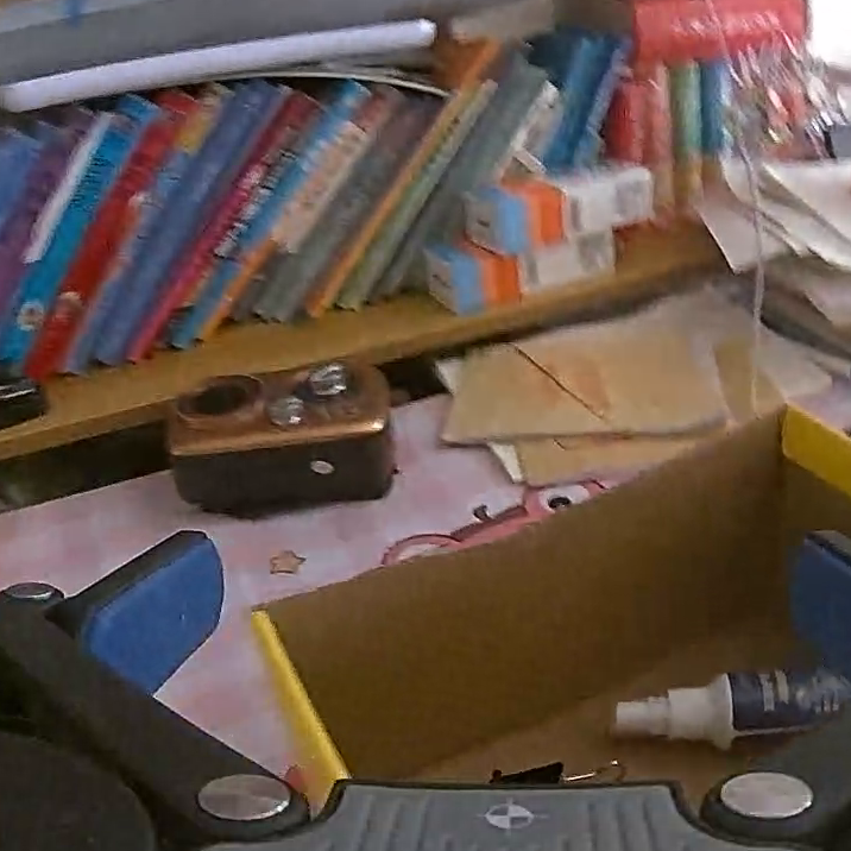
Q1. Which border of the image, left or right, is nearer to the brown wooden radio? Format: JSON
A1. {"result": "left"}

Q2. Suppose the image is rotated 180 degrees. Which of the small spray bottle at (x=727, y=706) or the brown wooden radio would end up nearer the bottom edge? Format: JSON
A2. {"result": "the brown wooden radio"}

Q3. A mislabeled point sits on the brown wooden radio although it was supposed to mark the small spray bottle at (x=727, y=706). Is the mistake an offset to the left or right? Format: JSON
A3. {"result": "left"}

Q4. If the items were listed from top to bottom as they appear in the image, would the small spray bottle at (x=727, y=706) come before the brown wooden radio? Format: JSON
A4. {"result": "no"}

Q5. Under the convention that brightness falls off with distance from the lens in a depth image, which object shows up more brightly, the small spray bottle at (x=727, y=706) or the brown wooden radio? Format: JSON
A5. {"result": "the small spray bottle"}

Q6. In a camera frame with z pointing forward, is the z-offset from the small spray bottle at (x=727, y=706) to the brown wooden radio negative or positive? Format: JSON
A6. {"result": "positive"}

